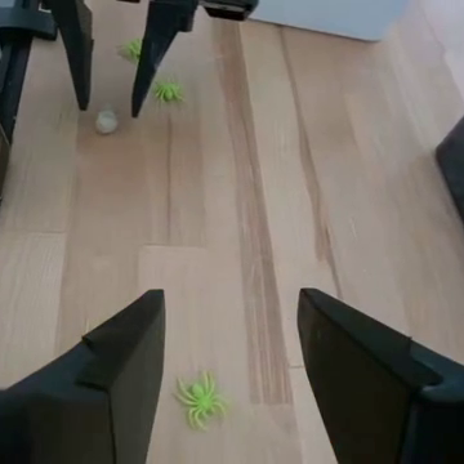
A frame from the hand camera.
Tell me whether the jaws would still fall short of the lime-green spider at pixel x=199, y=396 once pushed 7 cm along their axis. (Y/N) Y
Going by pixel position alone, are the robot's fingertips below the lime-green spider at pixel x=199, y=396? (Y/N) N
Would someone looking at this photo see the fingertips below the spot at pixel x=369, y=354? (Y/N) N
